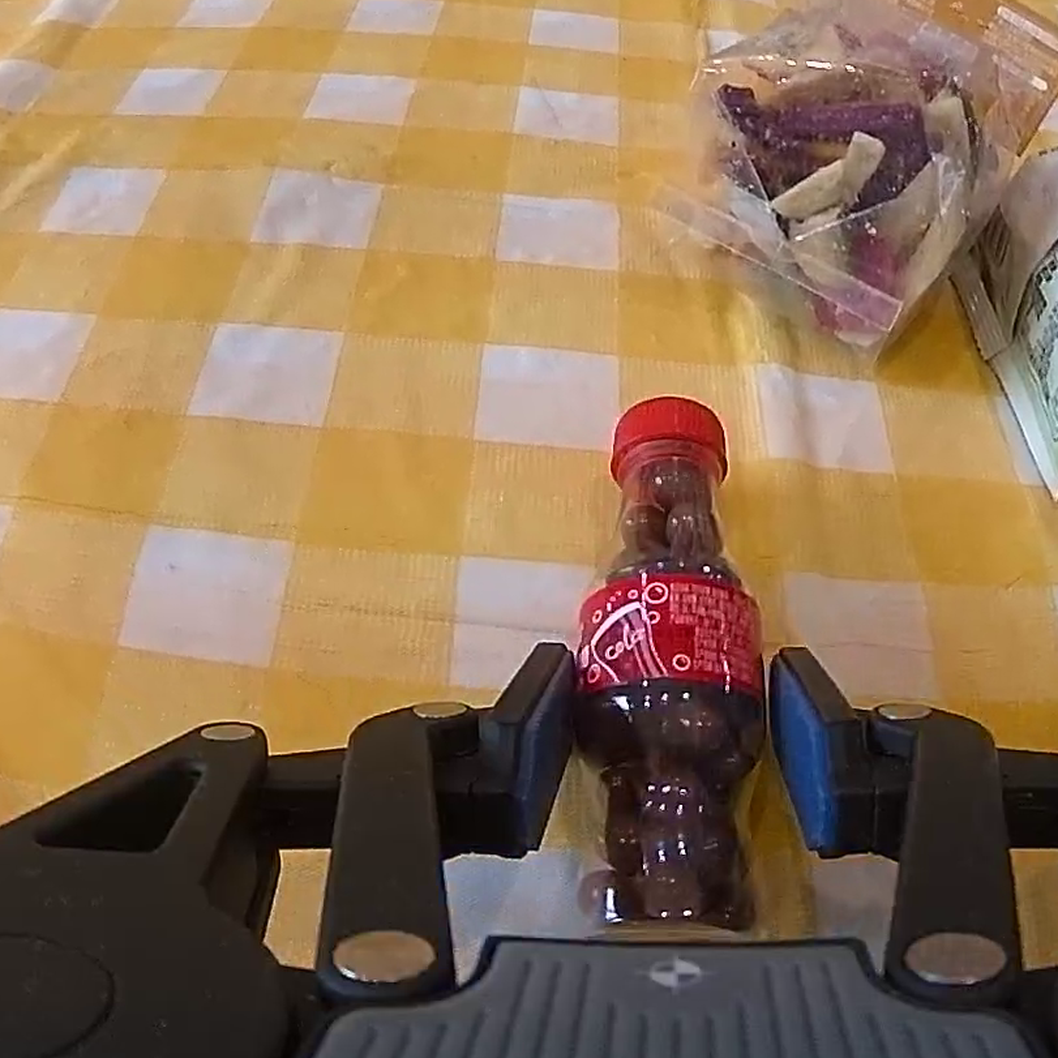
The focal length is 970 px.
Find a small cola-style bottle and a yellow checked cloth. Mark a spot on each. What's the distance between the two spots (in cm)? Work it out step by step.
Small cola-style bottle: pixel (671, 633), depth ≈ 13.9 cm
Yellow checked cloth: pixel (149, 303), depth ≈ 20.5 cm
Difference in the image plane ≈ 13.7 cm
Depth difference = 20.5 − 13.9 = 6.6 cm
Total distance = √(difference in the image plane² + depth difference²) = √(13.7² + 6.6²) = 15.2 cm
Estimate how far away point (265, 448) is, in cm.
18.7
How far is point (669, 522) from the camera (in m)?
0.161
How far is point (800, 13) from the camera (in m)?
0.214
